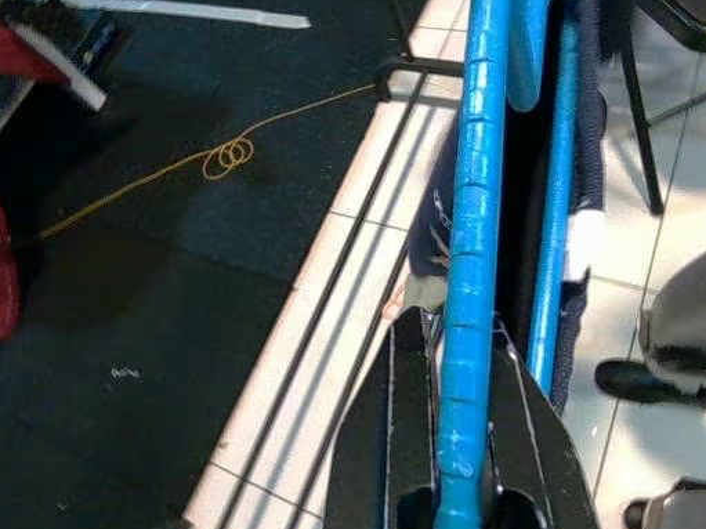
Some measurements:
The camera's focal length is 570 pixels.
Determine whether the spot at (57, 39) is positioned at a distance of less than 30 in from the camera. Yes or no? -> No.
I need the actual distance from the spot at (78, 28) to the spot at (339, 506), not the on-screen one. -> 49.5 in.
How far away from the viewer does the spot at (339, 506) sit? -> 2.6 in.
what depth is the spot at (681, 344) at -> 23.4 in.
What's the camera depth reading for the spot at (78, 28)? -> 43.3 in.
Can you tell how far the spot at (455, 394) is from the camera? -> 2.8 in.
